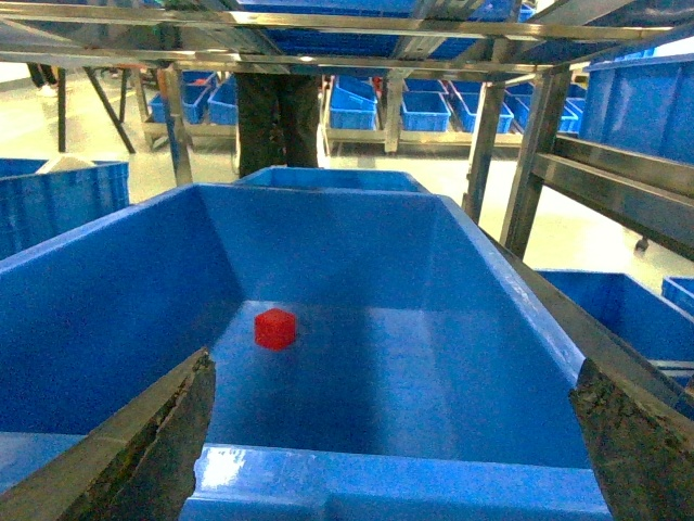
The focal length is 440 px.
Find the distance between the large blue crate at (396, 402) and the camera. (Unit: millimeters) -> 438 mm
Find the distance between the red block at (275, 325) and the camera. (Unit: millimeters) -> 503 mm
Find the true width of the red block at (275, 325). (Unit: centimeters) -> 4.7 cm
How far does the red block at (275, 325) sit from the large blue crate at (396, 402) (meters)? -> 0.164 m
